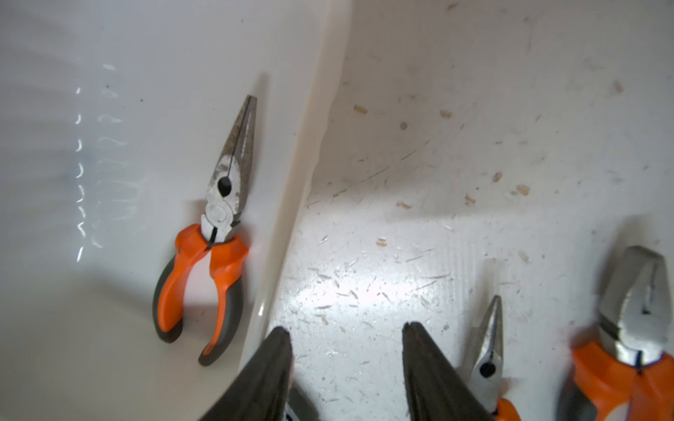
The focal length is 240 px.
the point at [450, 62] or the point at [391, 391] nearer camera: The point at [450, 62].
the point at [460, 14] or the point at [192, 147] nearer camera: The point at [460, 14].
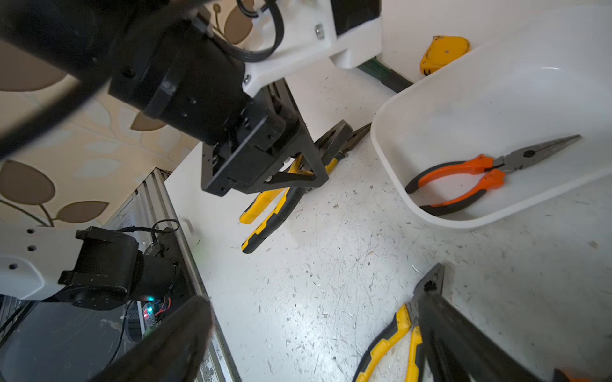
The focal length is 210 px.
the point at [304, 223] or the point at [407, 13] nearer camera: The point at [304, 223].
the point at [187, 273] or the point at [552, 266] nearer camera: The point at [552, 266].
